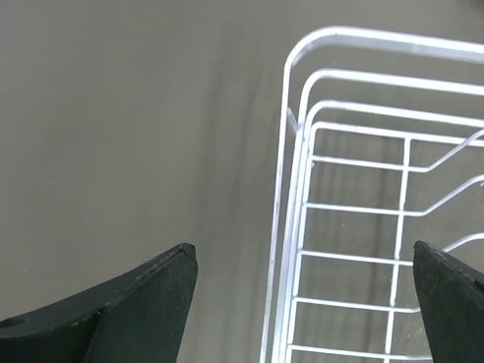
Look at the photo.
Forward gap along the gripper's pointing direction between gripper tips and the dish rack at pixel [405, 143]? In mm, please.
Approx. 123 millimeters
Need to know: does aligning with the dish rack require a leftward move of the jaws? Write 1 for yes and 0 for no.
0
